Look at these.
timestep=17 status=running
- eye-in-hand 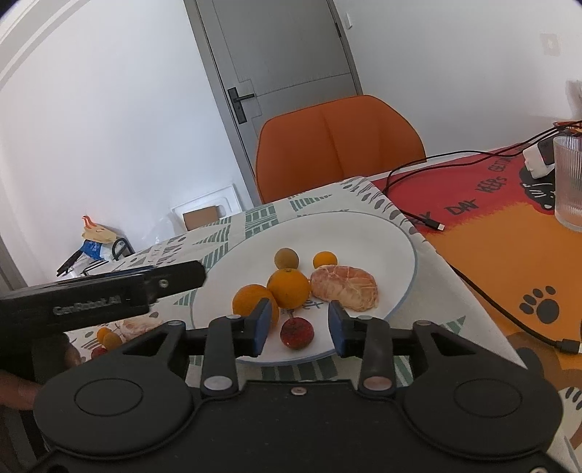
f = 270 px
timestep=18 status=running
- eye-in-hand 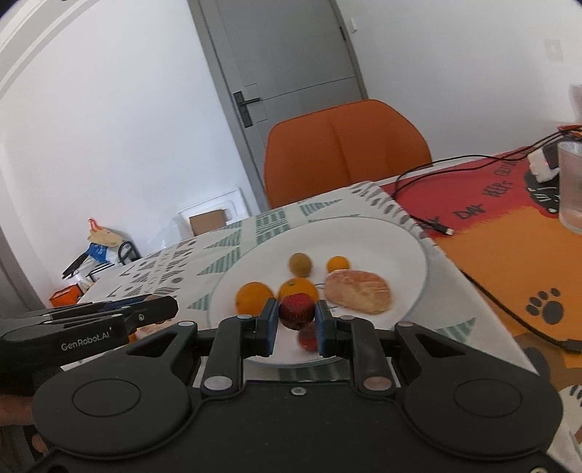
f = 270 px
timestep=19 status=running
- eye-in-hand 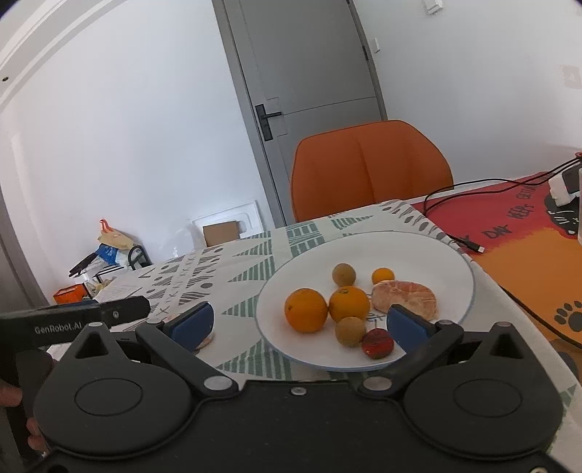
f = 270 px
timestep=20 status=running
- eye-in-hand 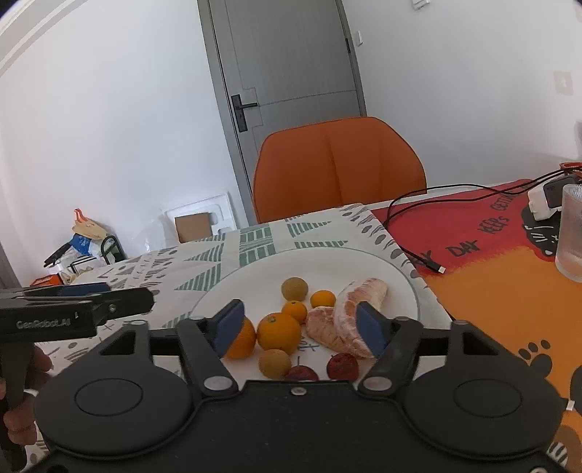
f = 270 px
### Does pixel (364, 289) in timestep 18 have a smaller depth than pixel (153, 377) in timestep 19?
No.

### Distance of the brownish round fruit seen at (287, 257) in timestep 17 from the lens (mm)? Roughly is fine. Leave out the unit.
285

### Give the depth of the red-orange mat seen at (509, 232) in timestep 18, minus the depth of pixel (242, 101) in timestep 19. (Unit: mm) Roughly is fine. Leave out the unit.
-1229

